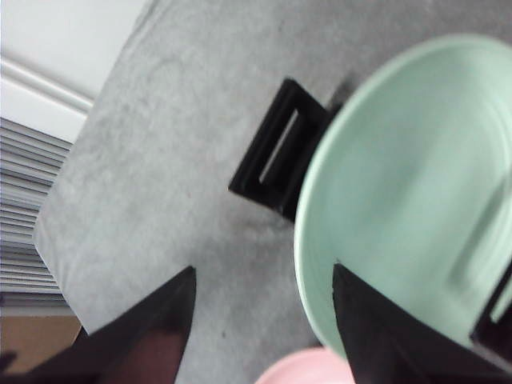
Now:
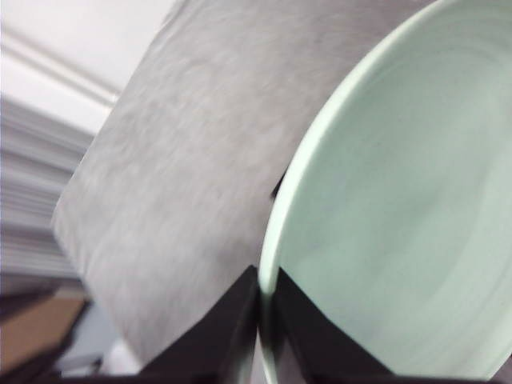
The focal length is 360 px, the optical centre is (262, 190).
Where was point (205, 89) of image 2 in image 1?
[173, 88]
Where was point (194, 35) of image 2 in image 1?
[163, 35]
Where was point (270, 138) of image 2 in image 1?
[237, 131]
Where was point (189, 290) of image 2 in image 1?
hidden
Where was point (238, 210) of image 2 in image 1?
[207, 208]
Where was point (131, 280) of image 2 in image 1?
[107, 288]
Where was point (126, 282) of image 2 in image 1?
[102, 291]
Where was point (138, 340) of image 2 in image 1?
hidden
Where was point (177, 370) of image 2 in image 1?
on the gripper
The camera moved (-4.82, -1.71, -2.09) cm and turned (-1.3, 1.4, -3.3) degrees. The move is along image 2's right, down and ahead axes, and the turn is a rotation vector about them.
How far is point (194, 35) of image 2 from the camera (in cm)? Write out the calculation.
In image 1: (163, 35)
Lens distortion: small
Corrected for the turn = (163, 35) rotated by (1.3, -1.4, 3.3) degrees = (162, 18)
Parallax in x = 162 - 194 = -32 px
Pixels from centre = 162 - 262 = -100 px
Depth = (focal length * move right - pixels from centre * move ahead) / parallax = (360 * (-4.82) - (-100) * (-2.09)) / (-32) = (-1735.2 - 209) / (-32) = -1944.2 / (-32) = 60.8 cm
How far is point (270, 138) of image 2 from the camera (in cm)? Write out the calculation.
In image 1: (237, 131)
Lens distortion: small
Corrected for the turn = (237, 131) rotated by (1.3, -1.4, 3.3) degrees = (232, 121)
Parallax in x = 232 - 270 = -38 px
Pixels from centre = 232 - 262 = -30 px
Depth = (focal length * move right - pixels from centre * move ahead) / parallax = (360 * (-4.82) - (-30) * (-2.09)) / (-38) = (-1735.2 - 62.7) / (-38) = -1797.9 / (-38) = 47.3 cm
